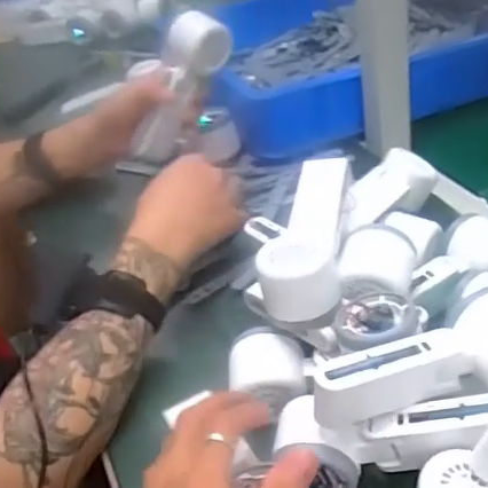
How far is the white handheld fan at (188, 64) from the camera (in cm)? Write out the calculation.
Edges: (205, 13), (155, 162)
True size ~ 16.9 cm
Apparent size = sqrt((205 - 155)**2 + (162 - 13)**2) = 157 px
Focal length ~ 670 px
Distance from the camera = focal length * true size / apparent size = 670 * 16.9 / 157 = 72.1 cm
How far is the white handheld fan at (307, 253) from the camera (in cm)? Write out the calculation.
Edges: (310, 160), (299, 327)
True size ~ 13.3 cm
Apparent size = sqrt((310 - 299)**2 + (327 - 160)**2) = 167 px
Distance from the camera = focal length * true size / apparent size = 670 * 13.3 / 167 = 53.4 cm
